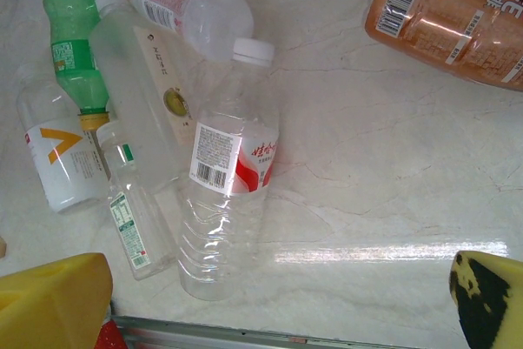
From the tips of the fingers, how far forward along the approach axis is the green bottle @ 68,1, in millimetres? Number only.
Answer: 305
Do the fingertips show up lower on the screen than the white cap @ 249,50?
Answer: Yes
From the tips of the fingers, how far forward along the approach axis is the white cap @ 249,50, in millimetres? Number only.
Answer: 195
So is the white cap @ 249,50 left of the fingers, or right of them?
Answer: left
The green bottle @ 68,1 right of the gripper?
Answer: No
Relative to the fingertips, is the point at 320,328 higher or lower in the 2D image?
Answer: Lower
